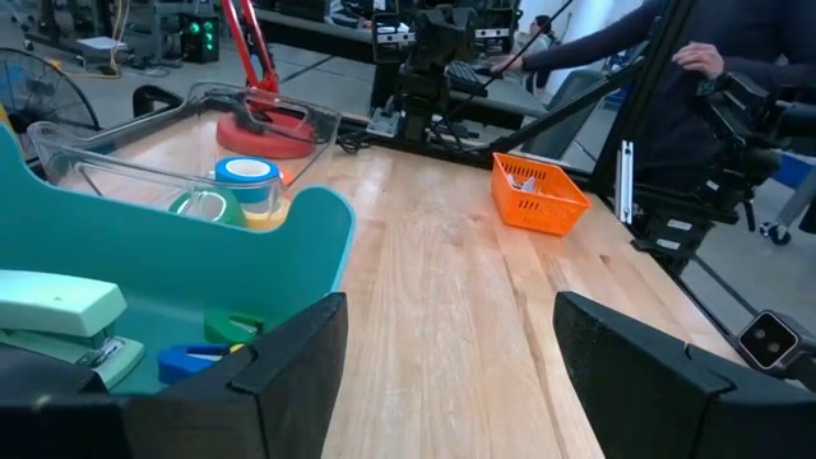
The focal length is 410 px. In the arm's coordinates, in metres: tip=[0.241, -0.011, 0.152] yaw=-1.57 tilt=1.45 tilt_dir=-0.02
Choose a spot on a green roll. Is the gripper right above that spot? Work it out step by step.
Green roll: pixel (208, 208)
Going straight down, the gripper lands: below the picture
Error right in the picture ≈ -0.137 m
Error up in the picture ≈ 0.169 m
Picture right, in the arm's axes = (cos(yaw), sin(yaw)) = (cos(-1.57), sin(-1.57)) = (0.001, -1.000)
Picture up, in the arm's axes = (-sin(yaw), cos(yaw)) = (1.000, 0.001)
Move = error right × picture right + error up × picture up = -0.137 × (0.001, -1.000) + 0.169 × (1.000, 0.001) = (0.169, 0.137) m
Target = tip + move = (0.241, -0.011) + (0.169, 0.137) = (0.410, 0.126) m
Length of the move = √(0.169² + 0.137²) = 0.218 m
Lined up (within 0.02 m)? 0.218 ≥ 0.02, so no
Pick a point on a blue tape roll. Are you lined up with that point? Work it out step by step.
Blue tape roll: pixel (239, 170)
Going straight down, the gripper lands: below the picture
Error right in the picture ≈ -0.165 m
Error up in the picture ≈ 0.299 m
Picture right, in the arm's axes = (cos(yaw), sin(yaw)) = (cos(-1.57), sin(-1.57)) = (0.001, -1.000)
Picture up, in the arm's axes = (-sin(yaw), cos(yaw)) = (1.000, 0.001)
Move = error right × picture right + error up × picture up = -0.165 × (0.001, -1.000) + 0.299 × (1.000, 0.001) = (0.299, 0.165) m
Target = tip + move = (0.241, -0.011) + (0.299, 0.165) = (0.540, 0.154) m
Length of the move = √(0.299² + 0.165²) = 0.342 m
Lined up (within 0.02 m)? 0.342 ≥ 0.02, so no
